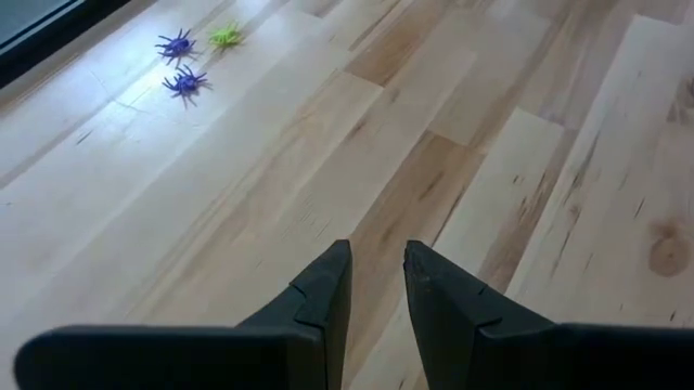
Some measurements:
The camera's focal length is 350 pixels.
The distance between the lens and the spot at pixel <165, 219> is 0.22 m.
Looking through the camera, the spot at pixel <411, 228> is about 0.21 m away.
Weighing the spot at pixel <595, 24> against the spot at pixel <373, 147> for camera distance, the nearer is the spot at pixel <373, 147>.
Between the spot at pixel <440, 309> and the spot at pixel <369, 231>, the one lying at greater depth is the spot at pixel <369, 231>.
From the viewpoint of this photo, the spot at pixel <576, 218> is 0.20 m away.
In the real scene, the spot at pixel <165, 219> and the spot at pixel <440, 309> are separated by 0.20 m, point to point.
